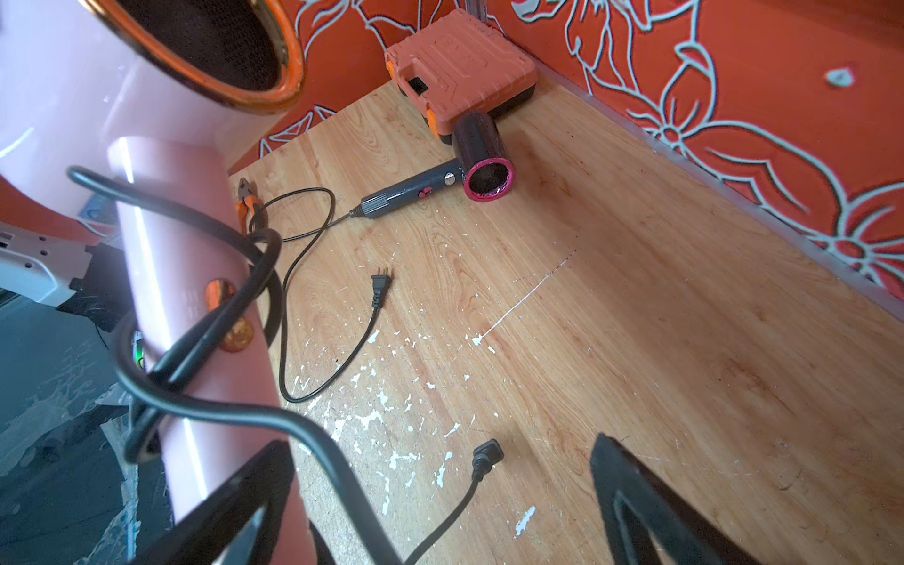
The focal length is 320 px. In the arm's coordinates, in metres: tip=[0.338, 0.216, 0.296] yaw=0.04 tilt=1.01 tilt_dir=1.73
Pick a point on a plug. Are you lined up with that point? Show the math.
Plug: pixel (488, 454)
Spot straight below the gripper: (493, 469)
Error right in the image ~ -0.004 m
Error up in the image ~ 0.013 m
Image right, in the arm's axes = (cos(yaw), sin(yaw)) = (cos(0.04), sin(0.04)) = (0.999, 0.040)
Image up, in the arm's axes = (-sin(yaw), cos(yaw)) = (-0.040, 0.999)
Move = error right * image right + error up * image up = -0.004 * (0.999, 0.040) + 0.013 * (-0.040, 0.999) = (-0.005, 0.013) m
Target = tip + move = (0.338, 0.216) + (-0.005, 0.013) = (0.333, 0.229) m
Distance to move = sqrt((-0.005)**2 + 0.013**2) = 0.014 m
Lined up (within 0.02 m)? 0.014 < 0.02, so yes
